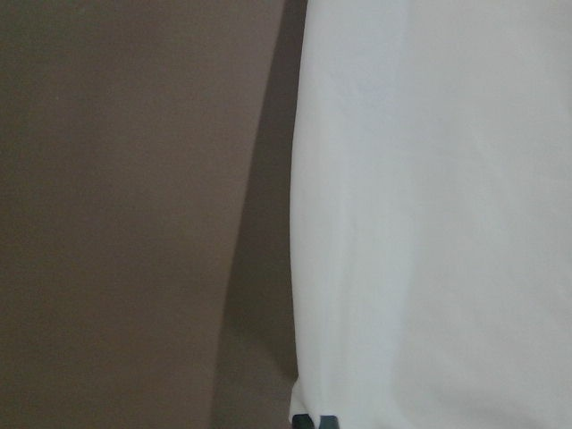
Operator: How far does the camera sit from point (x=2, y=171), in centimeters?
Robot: I'd say 19.5 centimeters.
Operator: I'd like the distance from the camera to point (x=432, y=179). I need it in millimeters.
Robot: It's about 222 millimeters away.
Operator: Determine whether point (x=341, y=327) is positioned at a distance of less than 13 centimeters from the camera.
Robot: nope
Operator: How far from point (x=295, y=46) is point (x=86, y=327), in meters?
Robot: My estimate is 0.175 meters.
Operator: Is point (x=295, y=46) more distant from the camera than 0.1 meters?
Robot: yep
